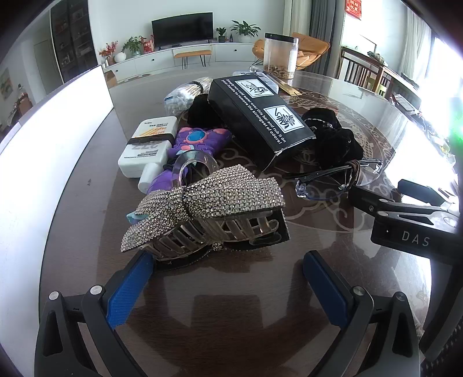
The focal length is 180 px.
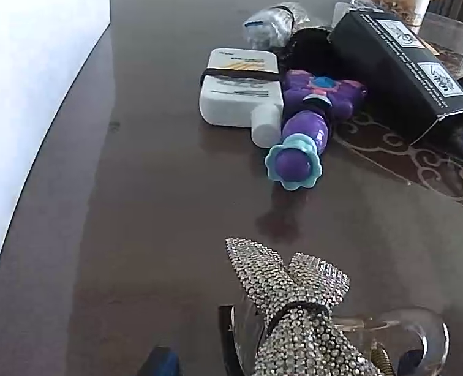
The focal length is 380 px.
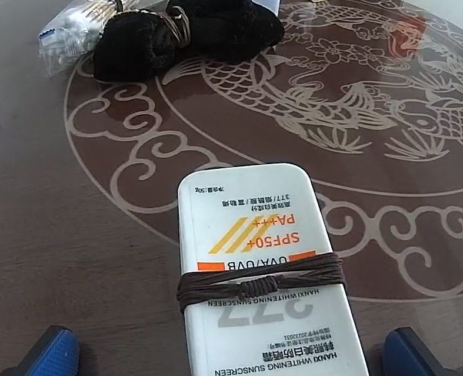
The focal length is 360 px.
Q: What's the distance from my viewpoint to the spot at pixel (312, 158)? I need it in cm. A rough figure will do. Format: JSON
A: {"answer_cm": 16}
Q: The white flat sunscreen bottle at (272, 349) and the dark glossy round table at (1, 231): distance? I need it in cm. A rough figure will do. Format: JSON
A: {"answer_cm": 13}
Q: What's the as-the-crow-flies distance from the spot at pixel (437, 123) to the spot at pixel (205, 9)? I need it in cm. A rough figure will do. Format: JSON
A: {"answer_cm": 15}
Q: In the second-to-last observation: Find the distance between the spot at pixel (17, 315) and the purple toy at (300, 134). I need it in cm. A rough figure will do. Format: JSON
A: {"answer_cm": 15}
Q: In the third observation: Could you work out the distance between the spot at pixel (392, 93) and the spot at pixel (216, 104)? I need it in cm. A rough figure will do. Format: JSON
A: {"answer_cm": 11}
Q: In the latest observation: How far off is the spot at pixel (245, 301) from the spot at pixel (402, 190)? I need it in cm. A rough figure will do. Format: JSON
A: {"answer_cm": 10}
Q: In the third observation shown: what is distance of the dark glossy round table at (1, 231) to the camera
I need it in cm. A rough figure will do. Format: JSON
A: {"answer_cm": 14}
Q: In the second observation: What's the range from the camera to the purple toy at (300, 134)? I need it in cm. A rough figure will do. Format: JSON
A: {"answer_cm": 17}
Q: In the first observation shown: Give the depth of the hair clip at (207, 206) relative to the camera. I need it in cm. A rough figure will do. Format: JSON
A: {"answer_cm": 7}
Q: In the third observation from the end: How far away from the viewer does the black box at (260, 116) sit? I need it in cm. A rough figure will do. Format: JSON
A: {"answer_cm": 14}
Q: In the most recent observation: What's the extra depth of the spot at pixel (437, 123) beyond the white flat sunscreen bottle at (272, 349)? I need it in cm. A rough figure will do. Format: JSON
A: {"answer_cm": 10}
